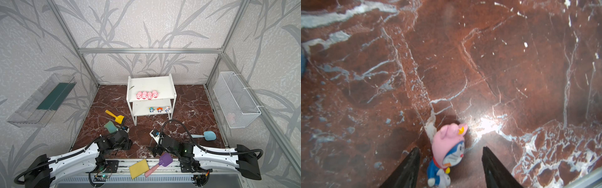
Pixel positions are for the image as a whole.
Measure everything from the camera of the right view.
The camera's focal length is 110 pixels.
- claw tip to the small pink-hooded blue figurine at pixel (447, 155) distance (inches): 0.6
